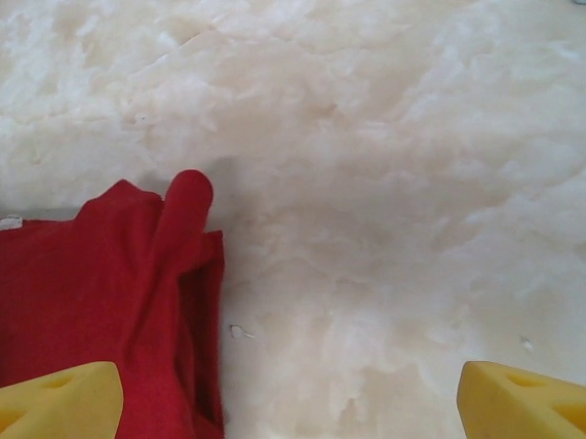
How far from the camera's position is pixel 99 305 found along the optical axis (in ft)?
0.64

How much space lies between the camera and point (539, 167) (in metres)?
0.23

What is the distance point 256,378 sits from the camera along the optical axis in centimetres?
22.3

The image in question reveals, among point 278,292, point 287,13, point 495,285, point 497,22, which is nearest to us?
point 495,285

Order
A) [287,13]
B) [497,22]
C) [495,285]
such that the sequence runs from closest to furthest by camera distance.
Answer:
[495,285]
[497,22]
[287,13]

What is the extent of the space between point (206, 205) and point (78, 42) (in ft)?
0.82

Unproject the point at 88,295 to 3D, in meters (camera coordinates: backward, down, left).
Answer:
(-0.197, 0.038, 0.102)

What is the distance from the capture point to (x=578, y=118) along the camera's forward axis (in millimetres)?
230

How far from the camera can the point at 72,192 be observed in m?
0.30

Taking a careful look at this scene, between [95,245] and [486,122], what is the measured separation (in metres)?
0.23

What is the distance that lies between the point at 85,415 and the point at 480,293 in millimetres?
193

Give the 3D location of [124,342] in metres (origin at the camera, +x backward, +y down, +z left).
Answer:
(-0.177, 0.055, 0.075)

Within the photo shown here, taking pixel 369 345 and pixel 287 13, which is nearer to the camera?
pixel 369 345

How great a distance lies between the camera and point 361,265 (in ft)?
0.76

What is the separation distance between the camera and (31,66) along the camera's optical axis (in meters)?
0.36

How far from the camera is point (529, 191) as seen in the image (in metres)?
0.22

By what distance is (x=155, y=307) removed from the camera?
18.0 cm

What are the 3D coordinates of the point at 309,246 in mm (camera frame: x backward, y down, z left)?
(-242, 16, -10)

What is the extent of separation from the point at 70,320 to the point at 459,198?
0.22 m

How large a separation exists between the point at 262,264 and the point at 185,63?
17.8 cm

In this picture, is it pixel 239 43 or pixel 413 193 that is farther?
pixel 239 43

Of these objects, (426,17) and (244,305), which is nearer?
(244,305)

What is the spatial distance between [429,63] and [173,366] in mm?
236
